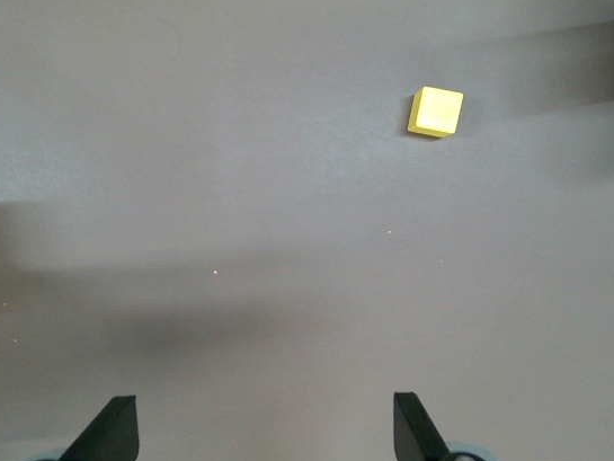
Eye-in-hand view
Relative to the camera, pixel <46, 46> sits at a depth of 570 mm.
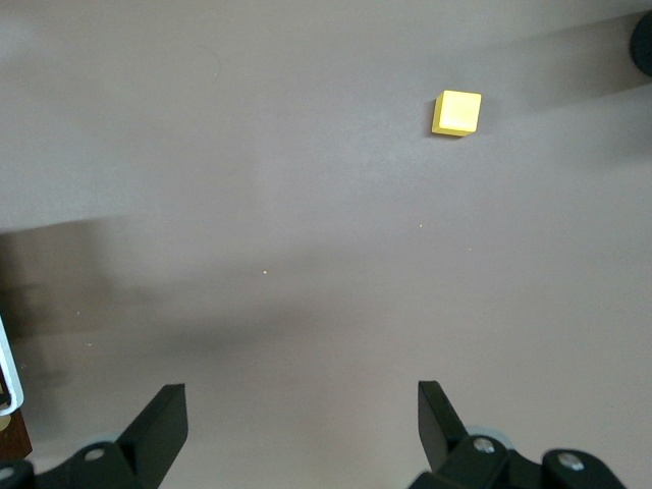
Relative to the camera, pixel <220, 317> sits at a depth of 618 mm.
